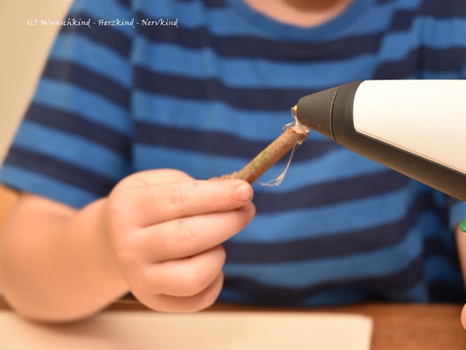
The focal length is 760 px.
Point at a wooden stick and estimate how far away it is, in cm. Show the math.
Location: (269, 155)
Edges: (222, 178), (302, 130)
Size in the image = √((302 − 222)² + (178 − 130)²) = 93 px
Actual size ≈ 3.7 cm
Depth = focal length × actual size / size in the image = 760 × 3.7 / 93 = 30.2 cm
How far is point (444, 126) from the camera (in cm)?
24.2
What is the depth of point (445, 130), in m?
0.24
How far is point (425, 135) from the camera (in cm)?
24.4
